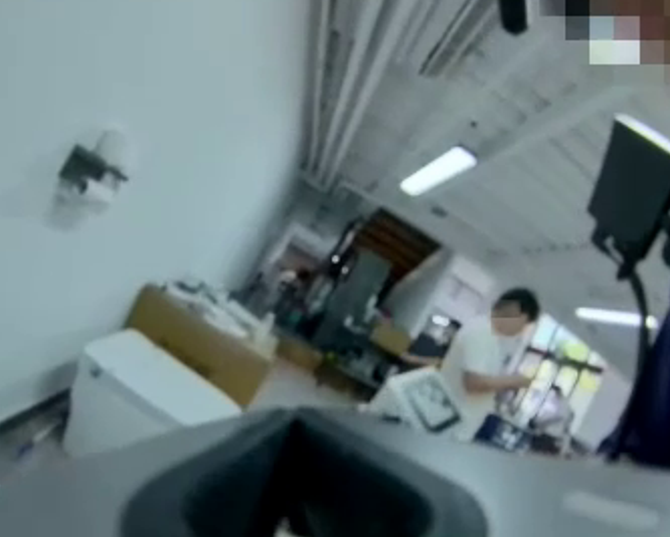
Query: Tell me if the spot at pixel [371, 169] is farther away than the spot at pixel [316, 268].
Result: no
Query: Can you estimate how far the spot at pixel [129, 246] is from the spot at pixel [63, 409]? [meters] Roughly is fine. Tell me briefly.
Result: About 0.8m.
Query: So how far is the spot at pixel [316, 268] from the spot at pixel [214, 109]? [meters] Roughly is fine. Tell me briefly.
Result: Straight line: 3.8m.
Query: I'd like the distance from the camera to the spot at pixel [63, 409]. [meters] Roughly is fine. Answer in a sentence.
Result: It's about 0.9m away.
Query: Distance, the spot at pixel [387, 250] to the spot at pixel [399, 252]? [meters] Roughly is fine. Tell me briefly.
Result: roughly 0.2m
